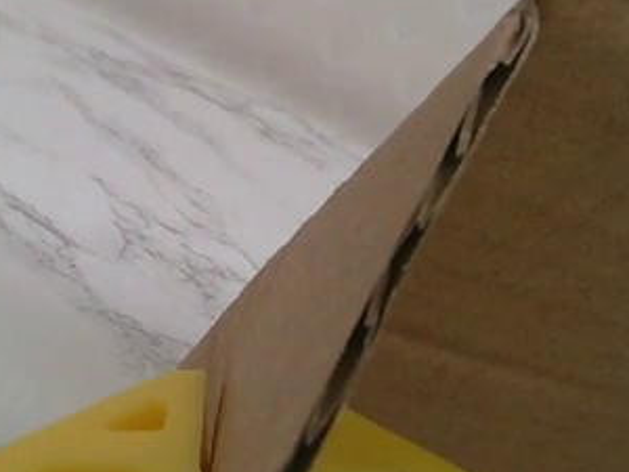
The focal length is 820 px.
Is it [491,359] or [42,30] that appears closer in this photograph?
[491,359]

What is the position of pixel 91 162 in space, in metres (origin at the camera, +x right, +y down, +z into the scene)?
(-0.106, -0.035, 0.379)

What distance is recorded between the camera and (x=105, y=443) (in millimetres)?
75

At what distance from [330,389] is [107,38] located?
471mm

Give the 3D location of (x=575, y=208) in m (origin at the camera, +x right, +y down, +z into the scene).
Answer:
(0.027, -0.003, 0.089)

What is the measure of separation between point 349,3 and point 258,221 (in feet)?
0.682

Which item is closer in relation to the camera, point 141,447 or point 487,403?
point 141,447

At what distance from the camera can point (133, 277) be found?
0.331 meters

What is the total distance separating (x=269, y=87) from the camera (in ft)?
1.899

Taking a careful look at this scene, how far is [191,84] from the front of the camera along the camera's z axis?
50.3 centimetres

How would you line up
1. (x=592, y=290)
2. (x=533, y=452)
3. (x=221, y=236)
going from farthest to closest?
1. (x=221, y=236)
2. (x=533, y=452)
3. (x=592, y=290)

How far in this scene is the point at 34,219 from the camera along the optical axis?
324mm

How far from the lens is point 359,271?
6.3cm

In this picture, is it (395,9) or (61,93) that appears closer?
(61,93)

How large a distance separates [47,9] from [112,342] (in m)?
0.271

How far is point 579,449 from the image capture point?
0.399 feet

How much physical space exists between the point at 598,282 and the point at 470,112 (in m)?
0.043

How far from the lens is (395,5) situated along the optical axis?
0.556 meters

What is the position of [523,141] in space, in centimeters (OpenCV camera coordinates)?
(2.0, -0.9, 8.1)

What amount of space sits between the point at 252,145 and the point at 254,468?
0.428 meters

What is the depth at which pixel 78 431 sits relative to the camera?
77 millimetres

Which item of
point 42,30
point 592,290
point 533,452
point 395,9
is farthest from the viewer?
point 395,9

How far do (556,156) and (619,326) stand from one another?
0.031m
